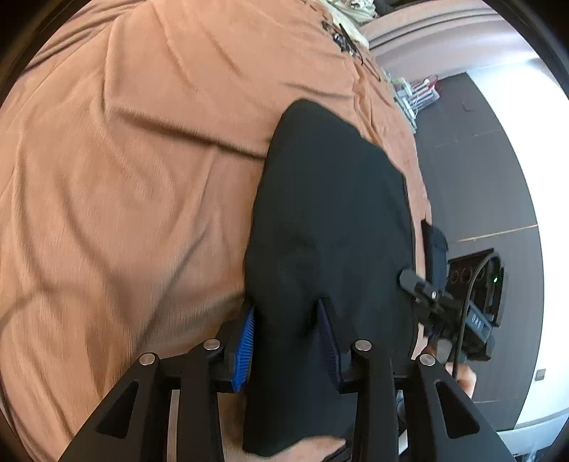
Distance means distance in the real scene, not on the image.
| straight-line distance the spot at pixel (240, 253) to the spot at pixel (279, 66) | 21 cm |
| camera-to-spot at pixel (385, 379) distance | 5 cm |
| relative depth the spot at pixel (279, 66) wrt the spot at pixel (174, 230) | 9 cm |
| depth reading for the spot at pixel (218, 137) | 12 cm |
